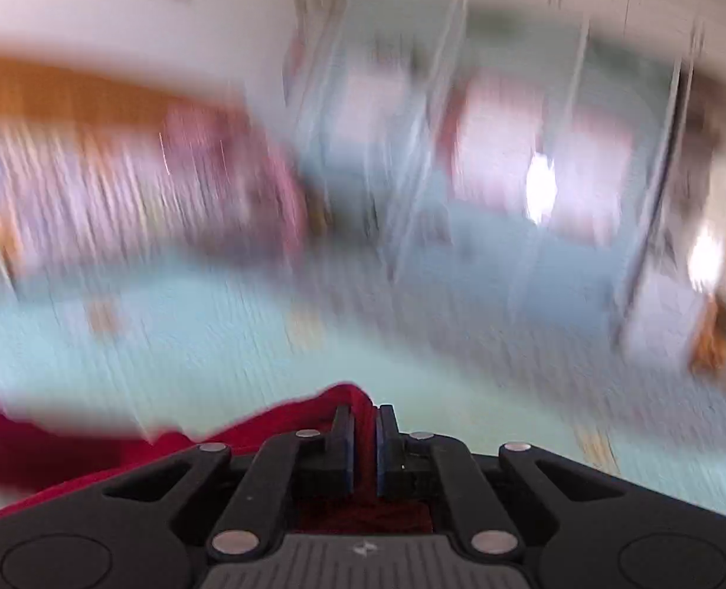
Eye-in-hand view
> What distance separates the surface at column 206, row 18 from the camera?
around 4.7 feet
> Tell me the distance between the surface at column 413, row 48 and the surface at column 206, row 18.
around 3.8 feet
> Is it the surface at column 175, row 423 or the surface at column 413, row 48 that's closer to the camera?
the surface at column 175, row 423
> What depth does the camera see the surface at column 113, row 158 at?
around 2.6 feet
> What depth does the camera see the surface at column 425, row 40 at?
around 6.8 feet
